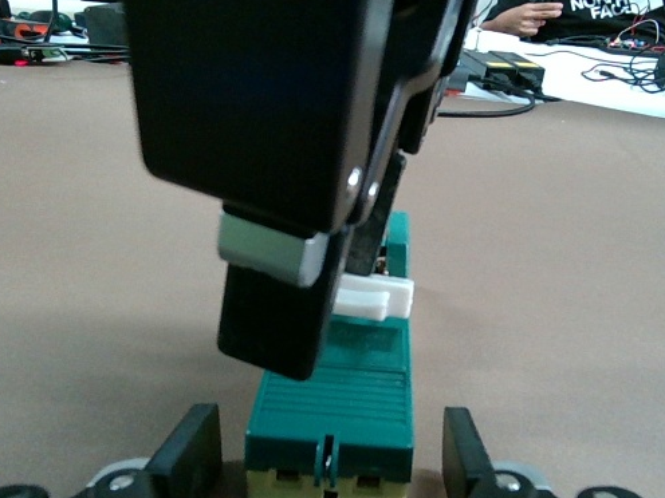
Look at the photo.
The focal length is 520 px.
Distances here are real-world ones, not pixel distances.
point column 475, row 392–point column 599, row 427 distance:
0.04 meters
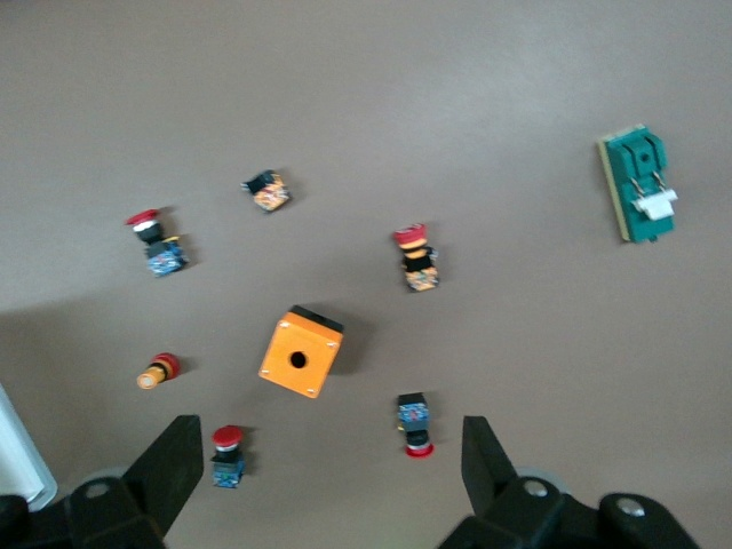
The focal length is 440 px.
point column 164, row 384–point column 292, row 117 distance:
0.39 meters
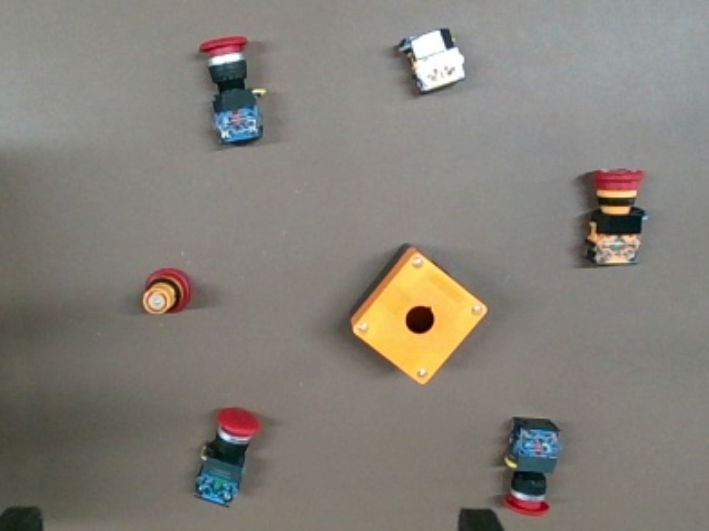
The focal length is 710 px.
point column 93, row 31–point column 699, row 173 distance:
0.50 meters
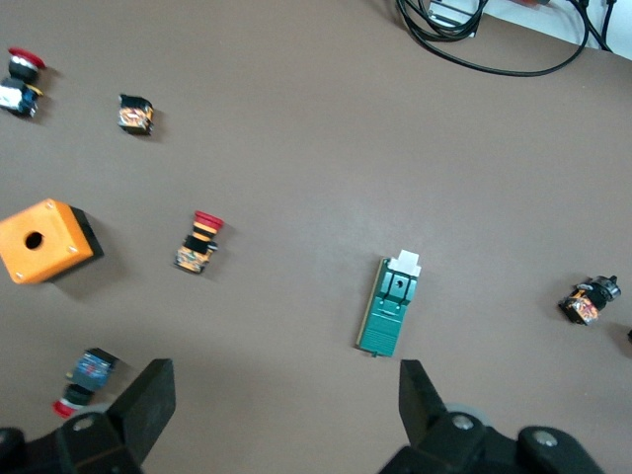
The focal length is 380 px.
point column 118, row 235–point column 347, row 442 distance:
0.40 meters
